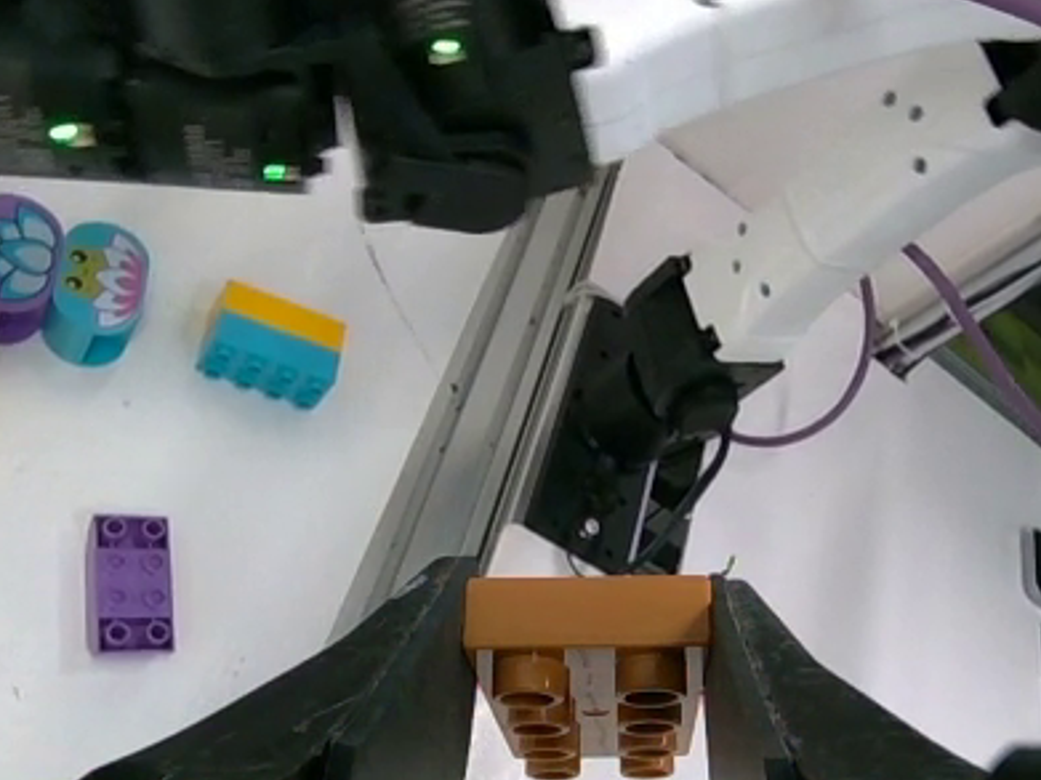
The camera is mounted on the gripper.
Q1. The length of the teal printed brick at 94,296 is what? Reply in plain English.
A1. It comes to about 2.8 in.

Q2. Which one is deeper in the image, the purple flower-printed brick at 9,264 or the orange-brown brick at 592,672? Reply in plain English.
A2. My answer is the purple flower-printed brick.

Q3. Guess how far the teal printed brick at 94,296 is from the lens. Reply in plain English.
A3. Somewhere near 18.8 in.

